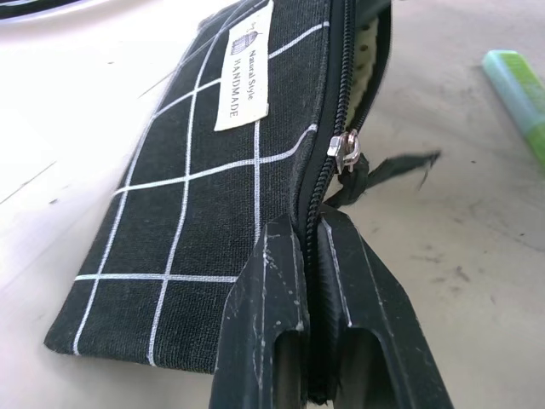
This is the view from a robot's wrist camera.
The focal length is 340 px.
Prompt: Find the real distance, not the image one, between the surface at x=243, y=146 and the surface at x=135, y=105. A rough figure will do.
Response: 10cm

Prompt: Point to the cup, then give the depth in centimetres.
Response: I don't see any cup in this image.

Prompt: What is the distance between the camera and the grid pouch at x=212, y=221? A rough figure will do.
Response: 13cm

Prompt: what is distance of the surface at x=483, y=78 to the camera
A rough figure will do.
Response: 23cm

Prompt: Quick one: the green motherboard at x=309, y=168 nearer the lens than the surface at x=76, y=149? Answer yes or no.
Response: I'd need a view that shows the green motherboard, and this one doesn't.

